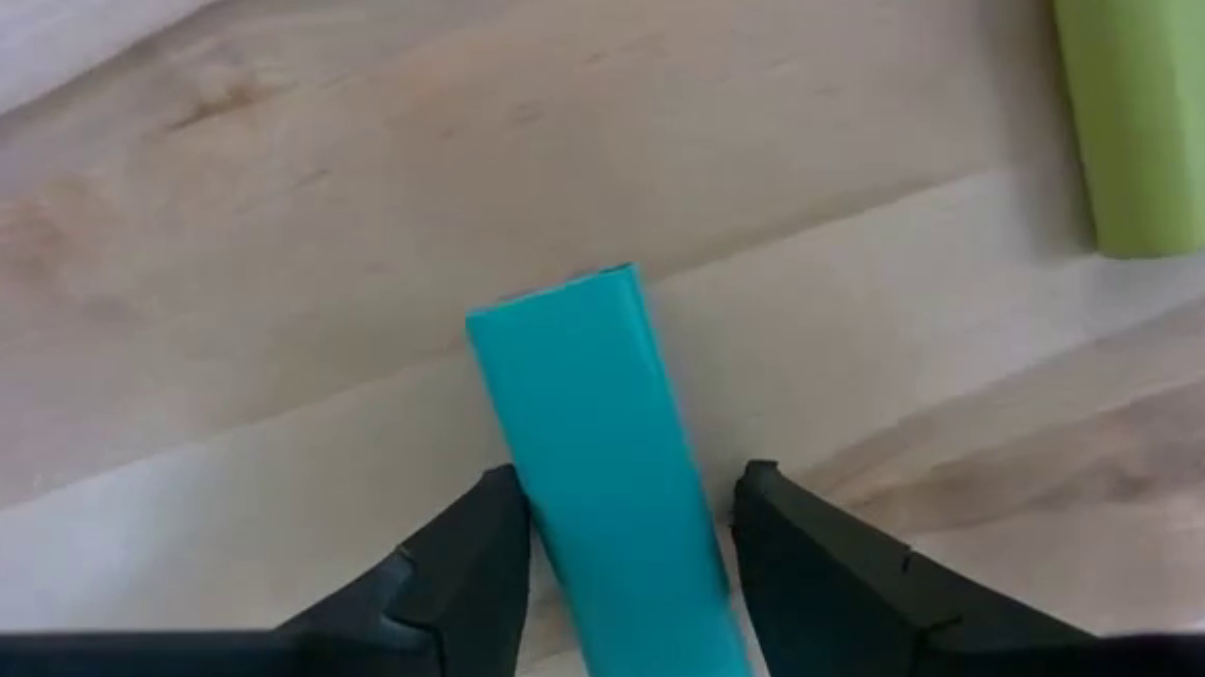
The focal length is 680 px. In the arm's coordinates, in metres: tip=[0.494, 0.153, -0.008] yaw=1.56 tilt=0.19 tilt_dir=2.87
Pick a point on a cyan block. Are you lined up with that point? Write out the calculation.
Cyan block: at (618, 516)
Spot straight below the gripper: (633, 493)
Error right in the picture ≈ -0.004 m
Error up in the picture ≈ 0.002 m
Picture right, in the arm's axes = (cos(yaw), sin(yaw)) = (cos(1.56), sin(1.56)) = (0.011, 1.000)
Picture up, in the arm's axes = (-sin(yaw), cos(yaw)) = (-1.000, 0.011)
Move = error right * picture right + error up * picture up = -0.004 * (0.011, 1.000) + 0.002 * (-1.000, 0.011) = (-0.002, -0.004) m
Goal = tip + move = (0.494, 0.153) + (-0.002, -0.004) = (0.492, 0.149) m
Distance to move = sqrt((-0.002)^2 + (-0.004)^2) = 0.004 m
Lined up (within 0.02 m)? 0.004 < 0.02, so yes
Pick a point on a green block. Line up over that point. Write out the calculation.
Green block: at (1147, 111)
Spot straight below the gripper: (633, 493)
Error right in the picture ≈ 0.064 m
Error up in the picture ≈ 0.056 m
Picture right, in the arm's axes = (cos(yaw), sin(yaw)) = (cos(1.56), sin(1.56)) = (0.011, 1.000)
Picture up, in the arm's axes = (-sin(yaw), cos(yaw)) = (-1.000, 0.011)
Move = error right * picture right + error up * picture up = 0.064 * (0.011, 1.000) + 0.056 * (-1.000, 0.011) = (-0.055, 0.065) m
Goal = tip + move = (0.494, 0.153) + (-0.055, 0.065) = (0.439, 0.218) m
Distance to move = sqrt((-0.055)^2 + 0.065^2) = 0.085 m
Lined up before the move (within 0.02 m)? 0.085 >= 0.02, so no
